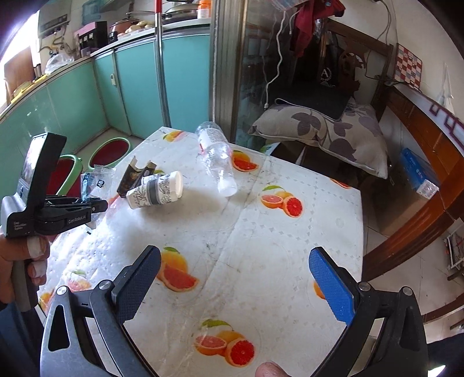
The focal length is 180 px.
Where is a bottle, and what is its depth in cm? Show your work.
Location: (216, 152)
Endpoints: (204, 162), (231, 155)
Apparent span = sqrt((231 - 204)**2 + (162 - 155)**2) = 28 px
Physical span ~ 5.1 cm
Distance = focal length * physical span / apparent span = 180 * 5.1 / 28 = 32.8 cm
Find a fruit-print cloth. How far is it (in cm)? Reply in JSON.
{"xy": [247, 253], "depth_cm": 25.0}
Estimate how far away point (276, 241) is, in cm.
26.3
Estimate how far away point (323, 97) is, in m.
0.604
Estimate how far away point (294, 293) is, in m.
0.212
